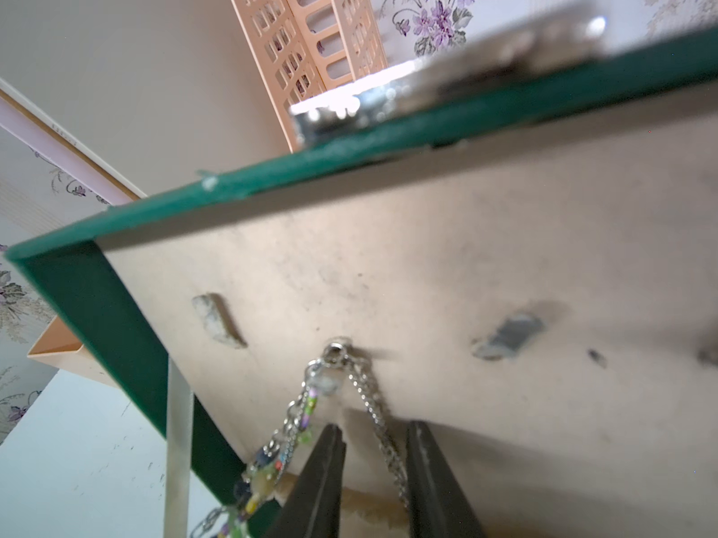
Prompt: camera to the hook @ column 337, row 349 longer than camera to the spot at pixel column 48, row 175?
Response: no

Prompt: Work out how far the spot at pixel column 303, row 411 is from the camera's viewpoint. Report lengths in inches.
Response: 3.6

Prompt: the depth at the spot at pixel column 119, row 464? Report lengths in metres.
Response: 0.295

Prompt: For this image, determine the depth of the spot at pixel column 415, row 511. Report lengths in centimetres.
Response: 7.8

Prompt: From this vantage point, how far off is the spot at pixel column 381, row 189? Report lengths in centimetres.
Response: 6.0

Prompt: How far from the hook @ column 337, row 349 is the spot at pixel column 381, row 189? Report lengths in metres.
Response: 0.045

